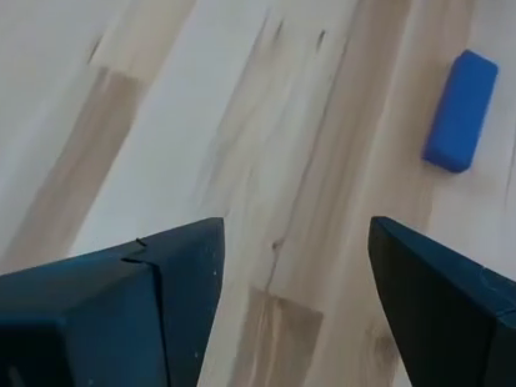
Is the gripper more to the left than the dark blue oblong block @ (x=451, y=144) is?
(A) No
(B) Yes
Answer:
(B) Yes
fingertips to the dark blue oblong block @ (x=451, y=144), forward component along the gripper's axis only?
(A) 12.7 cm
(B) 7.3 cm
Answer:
(A) 12.7 cm
